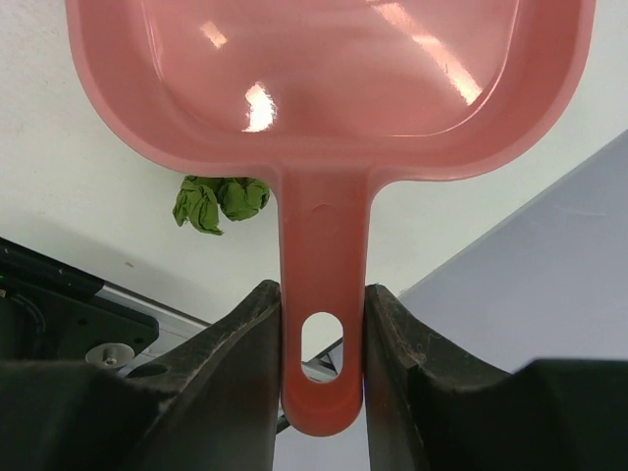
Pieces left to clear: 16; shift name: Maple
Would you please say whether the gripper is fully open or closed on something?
Closed on a handle
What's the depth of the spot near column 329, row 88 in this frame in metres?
~0.150m
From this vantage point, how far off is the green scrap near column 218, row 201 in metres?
~0.222m
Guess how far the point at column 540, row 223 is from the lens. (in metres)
~0.361m
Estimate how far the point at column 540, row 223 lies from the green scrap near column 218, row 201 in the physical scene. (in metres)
~0.282m
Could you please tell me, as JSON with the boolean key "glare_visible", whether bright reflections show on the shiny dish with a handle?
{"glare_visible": true}
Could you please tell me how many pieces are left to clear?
16 pieces
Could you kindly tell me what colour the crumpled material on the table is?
Dark green
